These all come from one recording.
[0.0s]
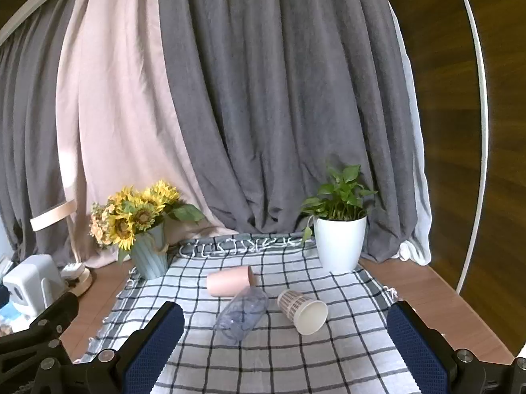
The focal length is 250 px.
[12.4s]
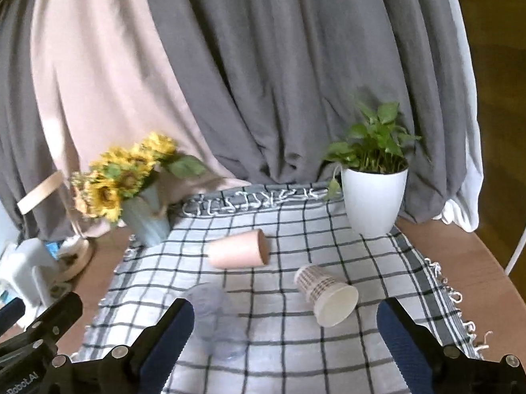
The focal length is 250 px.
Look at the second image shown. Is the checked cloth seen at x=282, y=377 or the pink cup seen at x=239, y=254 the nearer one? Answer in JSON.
{"value": "checked cloth"}

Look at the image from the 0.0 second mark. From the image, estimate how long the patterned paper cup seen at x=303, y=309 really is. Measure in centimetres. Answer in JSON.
{"value_cm": 9.9}

